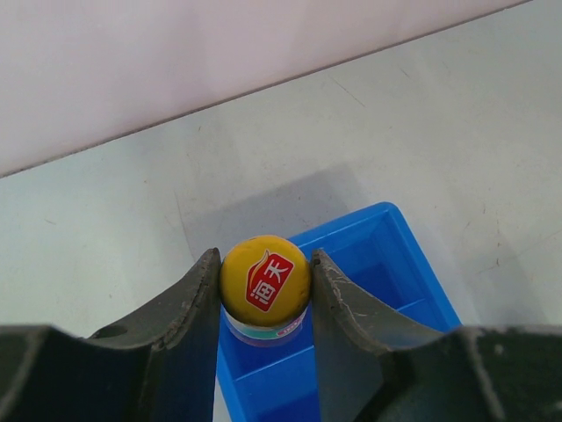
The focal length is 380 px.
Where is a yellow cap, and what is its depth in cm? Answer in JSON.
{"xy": [265, 270], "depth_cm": 13.0}
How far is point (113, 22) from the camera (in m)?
0.342
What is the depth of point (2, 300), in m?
0.406
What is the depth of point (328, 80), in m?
0.493
